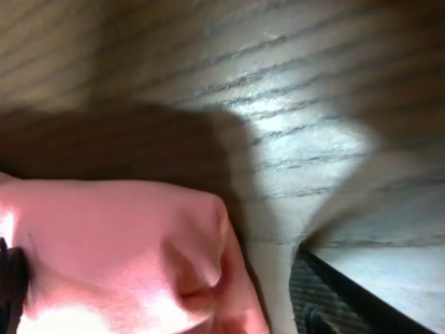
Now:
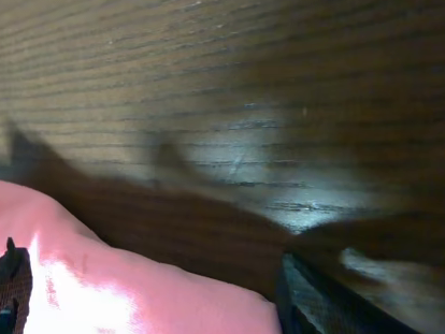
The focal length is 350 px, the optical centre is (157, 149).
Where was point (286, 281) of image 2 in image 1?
on the gripper
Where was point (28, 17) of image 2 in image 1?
out of view
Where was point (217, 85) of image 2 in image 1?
out of view
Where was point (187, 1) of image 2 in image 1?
out of view
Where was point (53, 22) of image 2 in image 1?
out of view
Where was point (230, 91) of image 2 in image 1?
out of view
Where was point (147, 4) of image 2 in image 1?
out of view
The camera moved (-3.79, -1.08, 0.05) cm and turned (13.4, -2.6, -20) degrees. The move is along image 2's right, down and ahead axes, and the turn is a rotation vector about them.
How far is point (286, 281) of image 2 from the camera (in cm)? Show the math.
In image 1: it moves with the camera, so can't triangulate
Depth by eye ≈ 9.1 cm
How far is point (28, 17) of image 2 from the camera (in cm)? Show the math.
In image 1: out of view, so can't triangulate
Depth by eye ≈ 13.4 cm
